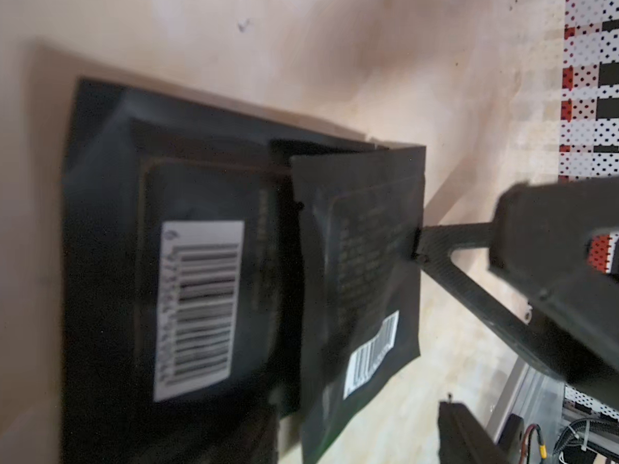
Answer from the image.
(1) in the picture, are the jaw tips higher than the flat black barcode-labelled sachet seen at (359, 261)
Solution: No
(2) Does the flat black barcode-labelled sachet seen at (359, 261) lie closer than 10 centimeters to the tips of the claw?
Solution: Yes
